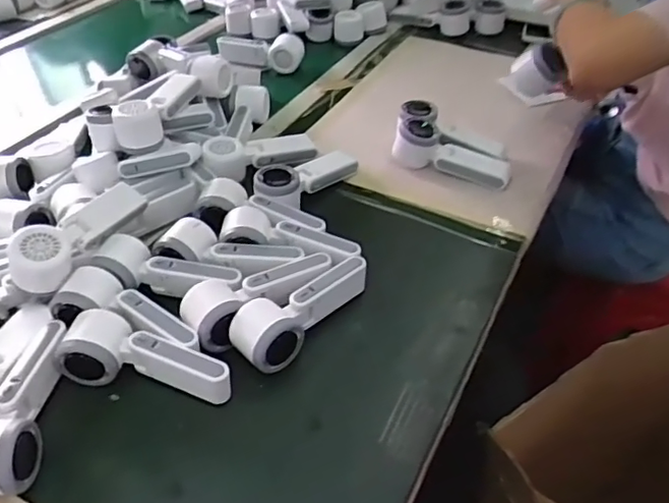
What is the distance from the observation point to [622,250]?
2.862 ft

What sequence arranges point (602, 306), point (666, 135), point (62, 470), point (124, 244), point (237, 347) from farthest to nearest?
point (602, 306)
point (666, 135)
point (124, 244)
point (237, 347)
point (62, 470)

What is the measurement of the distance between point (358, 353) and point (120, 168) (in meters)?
0.392

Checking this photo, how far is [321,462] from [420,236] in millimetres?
294

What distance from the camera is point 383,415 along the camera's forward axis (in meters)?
0.546

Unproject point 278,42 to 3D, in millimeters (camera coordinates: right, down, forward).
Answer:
(-101, -373, 1041)

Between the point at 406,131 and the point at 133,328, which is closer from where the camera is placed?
the point at 133,328

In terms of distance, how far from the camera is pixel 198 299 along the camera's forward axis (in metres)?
0.596

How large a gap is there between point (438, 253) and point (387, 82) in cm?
40.4

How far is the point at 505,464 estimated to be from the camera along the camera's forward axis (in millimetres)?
670

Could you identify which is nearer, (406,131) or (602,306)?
(406,131)

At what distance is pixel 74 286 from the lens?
0.586m

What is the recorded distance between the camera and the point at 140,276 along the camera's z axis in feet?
2.087

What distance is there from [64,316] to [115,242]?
99 mm

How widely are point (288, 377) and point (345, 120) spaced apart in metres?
0.498

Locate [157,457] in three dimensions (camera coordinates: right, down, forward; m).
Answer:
(-0.156, 0.181, 0.512)

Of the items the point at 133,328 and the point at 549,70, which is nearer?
the point at 133,328

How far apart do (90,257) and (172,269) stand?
0.088m

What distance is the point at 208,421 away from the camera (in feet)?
1.753

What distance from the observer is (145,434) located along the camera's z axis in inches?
20.77

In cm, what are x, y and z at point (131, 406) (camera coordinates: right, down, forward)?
(-19.1, 14.6, 55.0)

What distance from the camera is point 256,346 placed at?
0.543 meters

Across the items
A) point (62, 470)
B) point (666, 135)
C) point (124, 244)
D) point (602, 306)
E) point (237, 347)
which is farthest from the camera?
point (602, 306)
